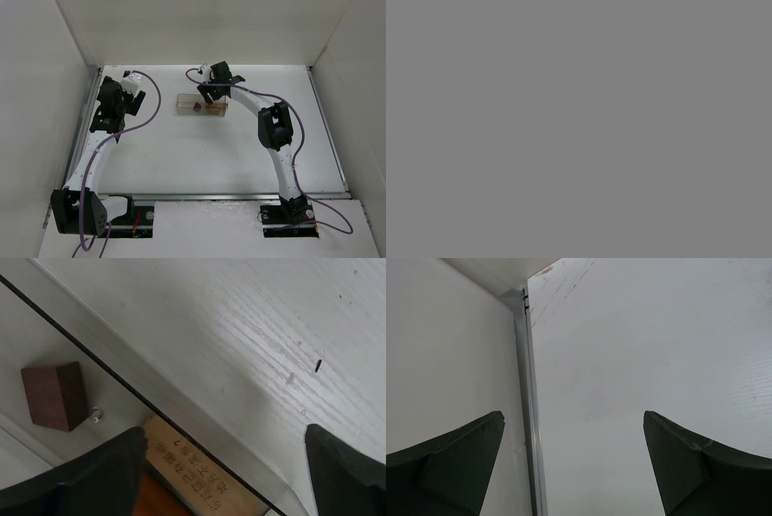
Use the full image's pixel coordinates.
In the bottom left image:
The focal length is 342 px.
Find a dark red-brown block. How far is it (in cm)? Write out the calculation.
Pixel: (53, 394)
Endpoints: (50, 366), (65, 431)
Size in pixels = sqrt((65 - 50)^2 + (431 - 366)^2) = 67 px
Actual size ≈ 3.1 cm
Depth = focal length * actual size / size in pixels = 342 * 3.1 / 67 = 15.8 cm
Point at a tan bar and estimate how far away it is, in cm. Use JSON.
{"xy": [204, 491], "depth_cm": 17.9}
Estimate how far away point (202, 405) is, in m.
0.184
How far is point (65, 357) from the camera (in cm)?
17.2
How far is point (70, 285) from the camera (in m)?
0.166
